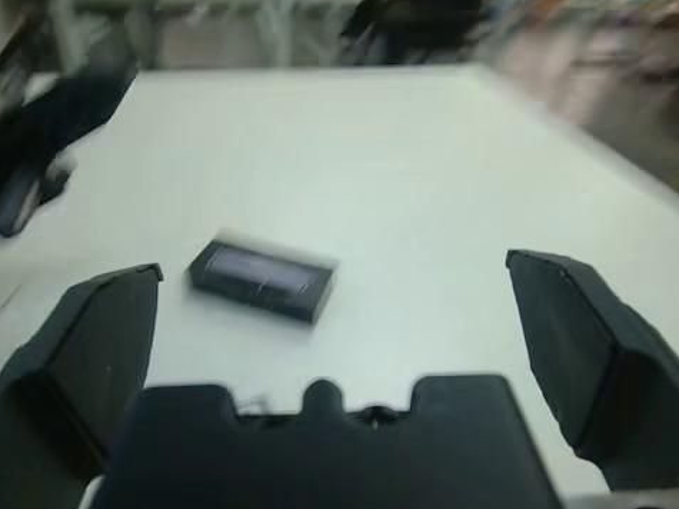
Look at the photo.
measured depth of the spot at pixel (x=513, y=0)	146 inches
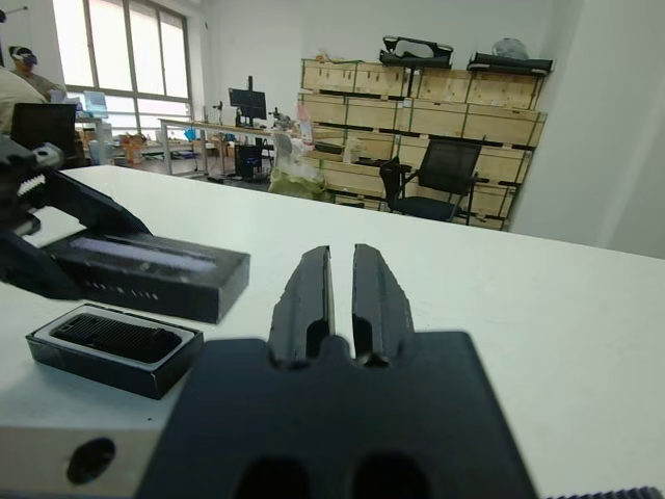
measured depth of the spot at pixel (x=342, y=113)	120 inches
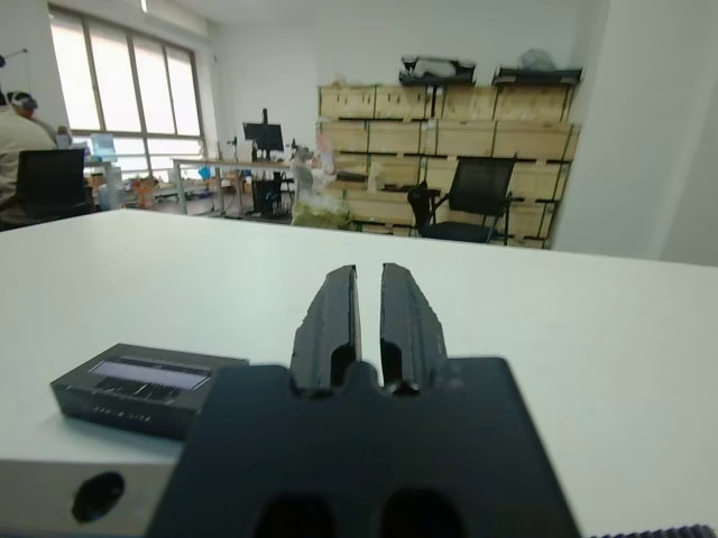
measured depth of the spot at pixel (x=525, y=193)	100 inches
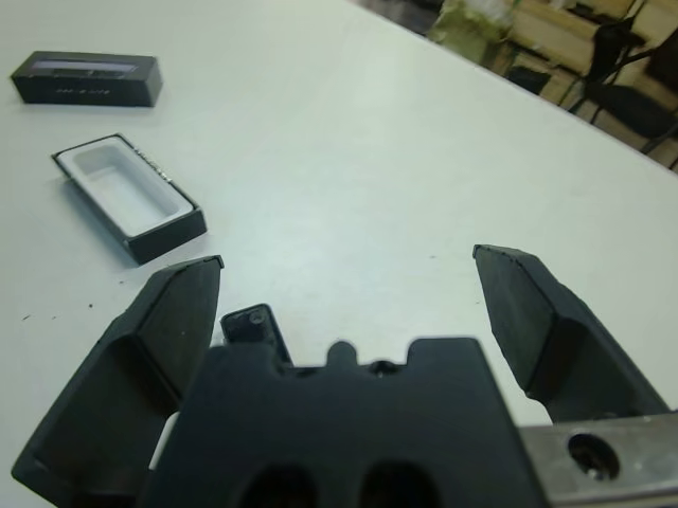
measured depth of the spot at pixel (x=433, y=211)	11 inches
